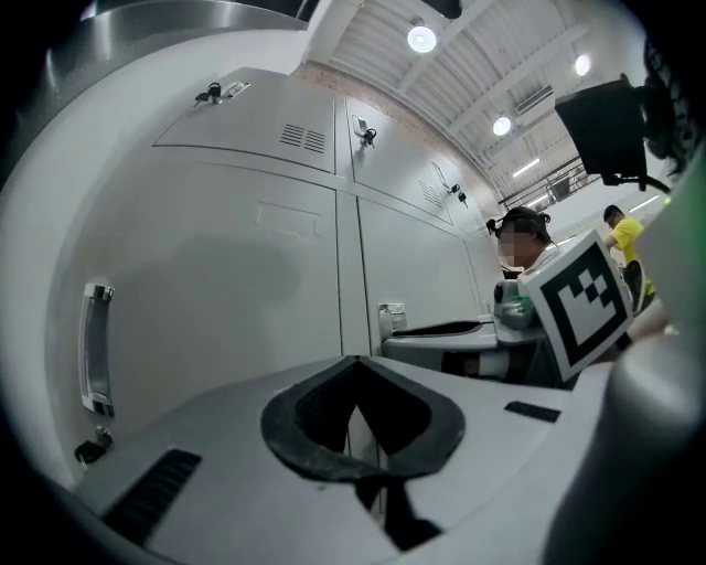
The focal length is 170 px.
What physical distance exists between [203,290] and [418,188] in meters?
0.388

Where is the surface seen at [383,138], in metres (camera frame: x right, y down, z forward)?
(0.069, -0.339, 0.325)

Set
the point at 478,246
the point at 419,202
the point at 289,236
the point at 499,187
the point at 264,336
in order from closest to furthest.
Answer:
the point at 264,336 < the point at 289,236 < the point at 419,202 < the point at 478,246 < the point at 499,187

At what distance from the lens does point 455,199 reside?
0.416 meters

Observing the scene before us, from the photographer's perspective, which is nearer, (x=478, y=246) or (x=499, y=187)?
(x=478, y=246)

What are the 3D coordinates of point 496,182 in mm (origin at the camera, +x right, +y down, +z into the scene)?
(5044, -3451, 4313)

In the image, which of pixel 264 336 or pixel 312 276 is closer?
pixel 264 336

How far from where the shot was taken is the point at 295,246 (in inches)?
5.94

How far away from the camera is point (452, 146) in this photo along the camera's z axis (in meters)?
3.138

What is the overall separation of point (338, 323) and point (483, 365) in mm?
121

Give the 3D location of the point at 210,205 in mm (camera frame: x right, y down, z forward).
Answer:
(-135, -69, 119)

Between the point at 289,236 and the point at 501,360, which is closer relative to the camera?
the point at 501,360

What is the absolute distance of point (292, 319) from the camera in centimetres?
13.1

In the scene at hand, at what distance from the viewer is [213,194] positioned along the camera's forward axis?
12.2cm

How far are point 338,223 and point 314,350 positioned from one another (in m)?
0.135

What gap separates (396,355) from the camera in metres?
0.145

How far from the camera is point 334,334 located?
144 mm

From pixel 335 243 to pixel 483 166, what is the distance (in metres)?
7.076

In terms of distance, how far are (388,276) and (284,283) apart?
0.118 metres

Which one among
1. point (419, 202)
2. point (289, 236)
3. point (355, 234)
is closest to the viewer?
point (289, 236)

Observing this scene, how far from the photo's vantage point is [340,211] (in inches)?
7.50

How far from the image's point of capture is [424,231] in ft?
0.877

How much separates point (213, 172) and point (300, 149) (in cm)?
12.0
